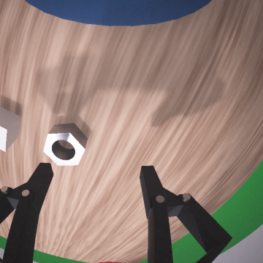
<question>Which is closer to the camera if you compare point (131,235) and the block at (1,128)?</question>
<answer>The block at (1,128).</answer>
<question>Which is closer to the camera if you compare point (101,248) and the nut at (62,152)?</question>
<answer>The nut at (62,152).</answer>
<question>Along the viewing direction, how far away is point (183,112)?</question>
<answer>13.3 centimetres.</answer>
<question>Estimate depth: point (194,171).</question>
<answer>17.0 centimetres.</answer>
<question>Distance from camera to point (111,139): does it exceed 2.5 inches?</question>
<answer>Yes.</answer>
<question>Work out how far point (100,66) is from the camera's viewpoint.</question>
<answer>10.7 centimetres.</answer>
